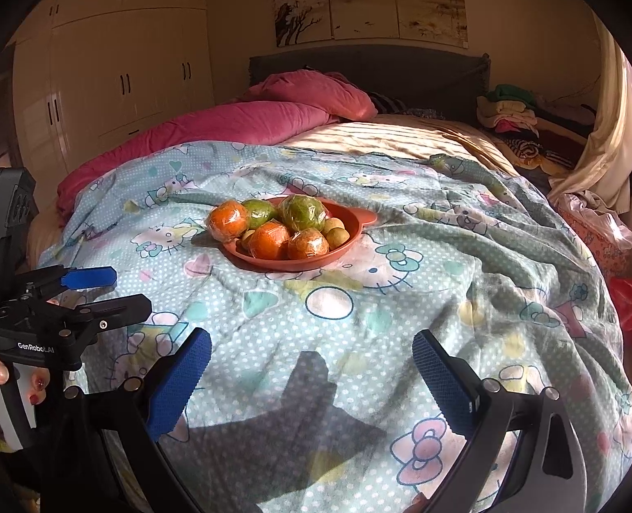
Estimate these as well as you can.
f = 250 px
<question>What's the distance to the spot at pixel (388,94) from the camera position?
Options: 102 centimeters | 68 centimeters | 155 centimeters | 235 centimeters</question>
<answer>155 centimeters</answer>
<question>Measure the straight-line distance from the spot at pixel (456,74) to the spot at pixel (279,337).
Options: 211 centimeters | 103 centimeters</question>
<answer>211 centimeters</answer>
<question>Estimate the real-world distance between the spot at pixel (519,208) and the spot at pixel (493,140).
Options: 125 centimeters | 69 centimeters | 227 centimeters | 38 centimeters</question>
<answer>125 centimeters</answer>
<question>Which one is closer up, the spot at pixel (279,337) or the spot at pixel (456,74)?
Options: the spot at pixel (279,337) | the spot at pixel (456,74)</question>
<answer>the spot at pixel (279,337)</answer>
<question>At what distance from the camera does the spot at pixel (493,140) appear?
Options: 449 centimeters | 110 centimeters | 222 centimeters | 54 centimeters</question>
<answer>110 centimeters</answer>
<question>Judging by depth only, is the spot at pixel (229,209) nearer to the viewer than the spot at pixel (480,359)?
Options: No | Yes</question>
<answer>No</answer>
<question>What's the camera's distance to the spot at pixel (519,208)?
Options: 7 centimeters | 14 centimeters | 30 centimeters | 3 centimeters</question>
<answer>30 centimeters</answer>
